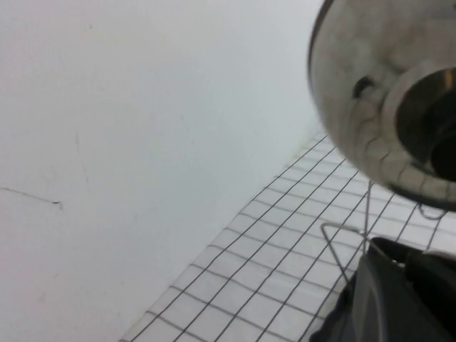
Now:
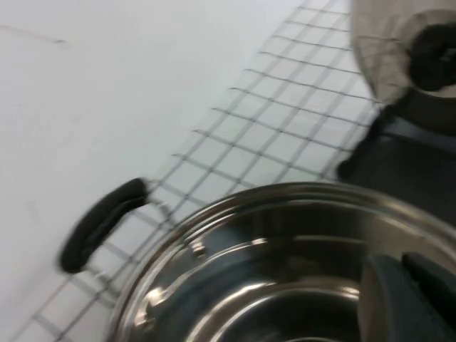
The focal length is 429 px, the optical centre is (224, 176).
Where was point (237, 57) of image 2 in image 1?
[212, 213]
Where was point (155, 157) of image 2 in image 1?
[123, 312]
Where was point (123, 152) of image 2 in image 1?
[91, 308]
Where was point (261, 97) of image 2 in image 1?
[233, 253]
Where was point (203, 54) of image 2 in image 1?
[181, 211]
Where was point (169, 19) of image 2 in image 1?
[153, 181]
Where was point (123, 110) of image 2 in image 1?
[97, 265]
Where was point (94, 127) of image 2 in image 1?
[65, 283]
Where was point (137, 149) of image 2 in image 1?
[106, 304]
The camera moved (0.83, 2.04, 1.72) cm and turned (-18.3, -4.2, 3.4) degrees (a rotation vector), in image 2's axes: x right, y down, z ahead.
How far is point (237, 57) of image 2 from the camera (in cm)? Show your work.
In image 1: (212, 213)
Lens distortion: small
With the camera's turn undone = (212, 213) rotated by (18.3, 4.2, -3.4) degrees = (242, 74)
Shift in y = 74 - 57 = 17 px
Pixels from centre = 74 - 176 = -102 px
Depth = (focal length * move down - pixels from centre * move ahead) / shift = (429 * 2.04 - (-102) * 1.72) / 17 = (875.16 - (-175.44)) / 17 = 1050.6 / 17 = 61.8 cm
